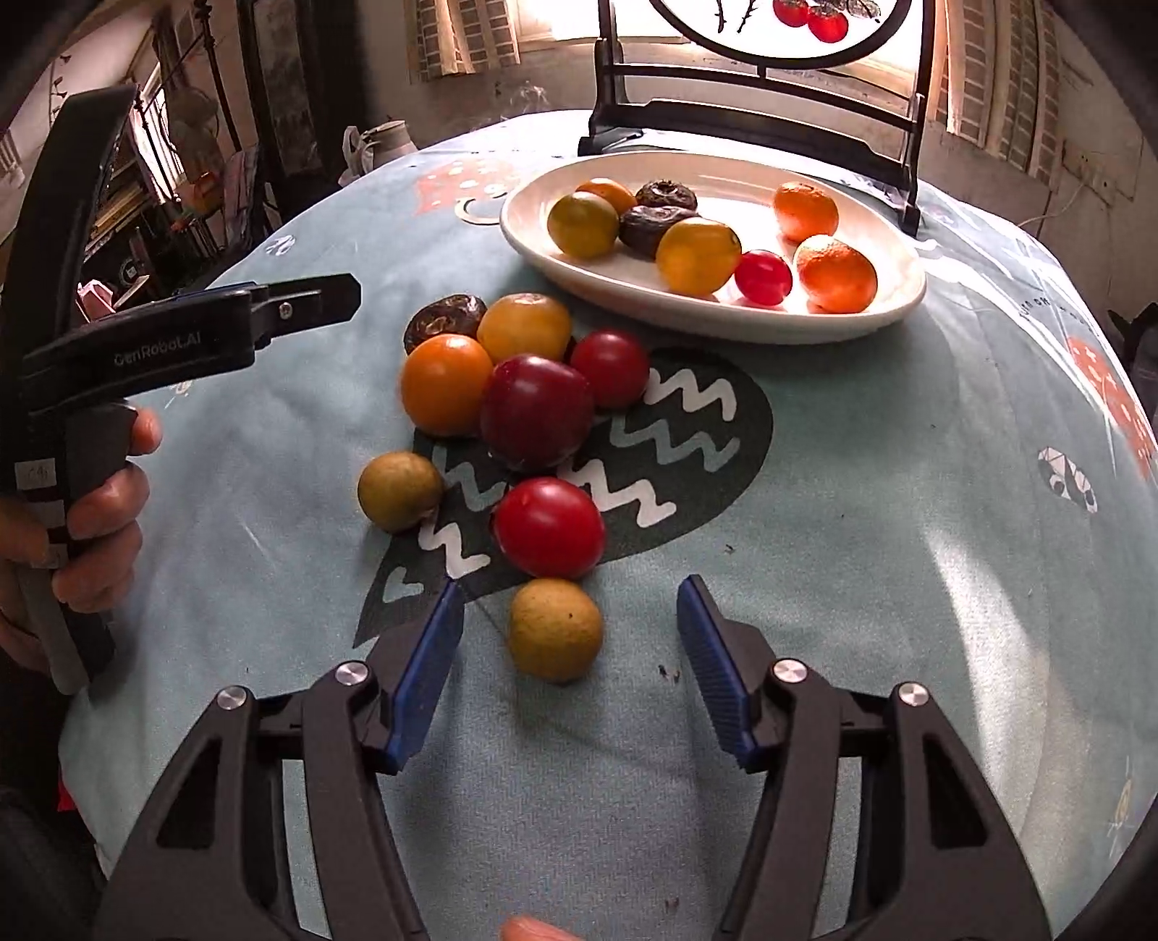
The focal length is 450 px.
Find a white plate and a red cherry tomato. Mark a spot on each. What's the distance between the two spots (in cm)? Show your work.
White plate: at (733, 191), depth ≈ 28.1 cm
Red cherry tomato: at (548, 527), depth ≈ 11.7 cm
Offset in the image plane ≈ 26.8 cm
Depth offset = 28.1 - 11.7 = 16.4 cm
Distance = √(offset in the image plane² + depth offset²) = √(26.8² + 16.4²) = 31.4 cm
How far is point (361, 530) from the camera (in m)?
0.147
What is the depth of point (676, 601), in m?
0.125
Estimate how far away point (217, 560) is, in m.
0.142
